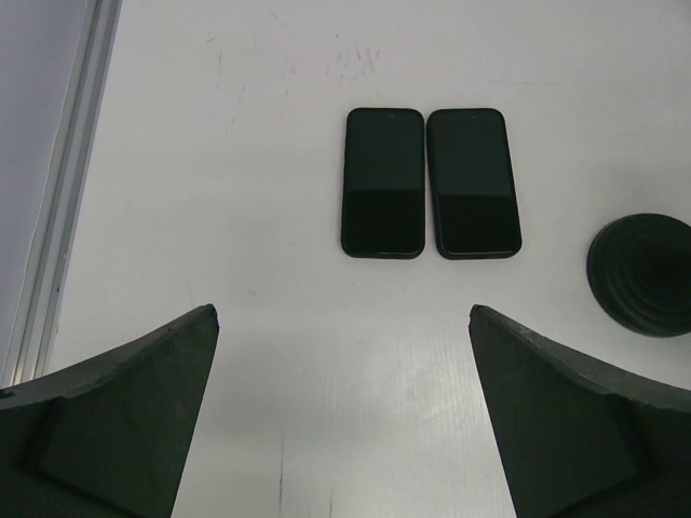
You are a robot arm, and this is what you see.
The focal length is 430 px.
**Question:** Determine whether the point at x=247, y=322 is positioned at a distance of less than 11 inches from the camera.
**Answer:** no

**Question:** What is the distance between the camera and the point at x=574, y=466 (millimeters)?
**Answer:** 81 millimeters.

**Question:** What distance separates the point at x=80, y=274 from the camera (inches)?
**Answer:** Estimated at 15.2 inches.

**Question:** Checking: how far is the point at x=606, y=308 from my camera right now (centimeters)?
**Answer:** Roughly 36.7 centimeters from the viewpoint.

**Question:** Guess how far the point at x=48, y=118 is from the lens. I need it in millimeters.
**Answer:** Estimated at 460 millimeters.

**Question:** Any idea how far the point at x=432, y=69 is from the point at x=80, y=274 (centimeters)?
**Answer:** They're about 39.8 centimeters apart.

